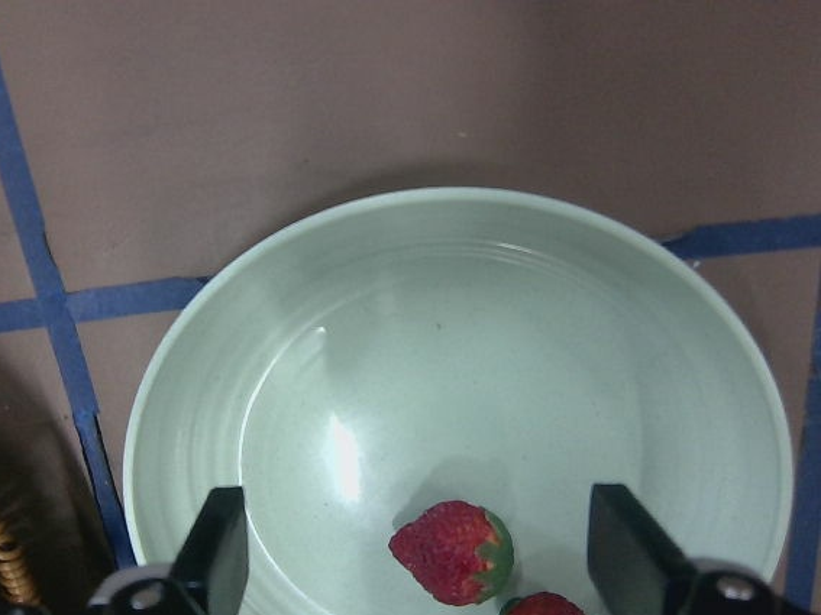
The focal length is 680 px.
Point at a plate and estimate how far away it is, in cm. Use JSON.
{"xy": [474, 333], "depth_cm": 20.5}
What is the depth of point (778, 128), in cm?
18.4
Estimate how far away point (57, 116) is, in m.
0.195
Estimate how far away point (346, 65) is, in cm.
18.6
